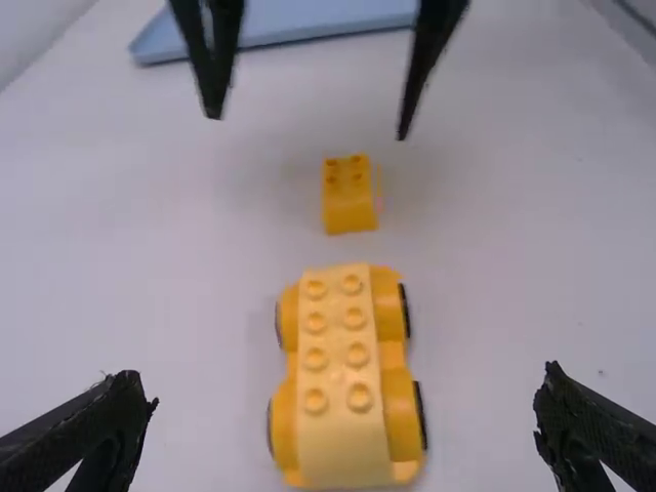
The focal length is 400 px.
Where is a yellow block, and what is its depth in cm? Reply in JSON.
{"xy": [350, 194], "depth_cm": 23.8}
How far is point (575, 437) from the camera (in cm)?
8.0
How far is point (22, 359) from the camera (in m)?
0.227
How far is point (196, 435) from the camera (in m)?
0.184
